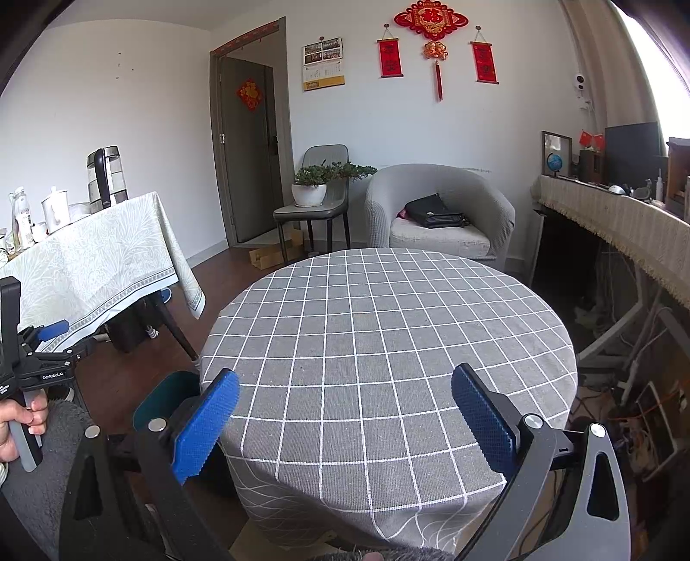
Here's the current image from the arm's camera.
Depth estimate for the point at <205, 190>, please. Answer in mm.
It's 2049mm away.
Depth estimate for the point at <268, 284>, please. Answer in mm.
It's 431mm away.
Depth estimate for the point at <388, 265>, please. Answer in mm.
It's 477mm away.
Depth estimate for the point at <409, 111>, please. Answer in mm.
It's 1374mm away.
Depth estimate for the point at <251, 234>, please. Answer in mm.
It's 2655mm away.
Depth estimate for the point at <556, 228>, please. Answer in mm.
It's 1125mm away.
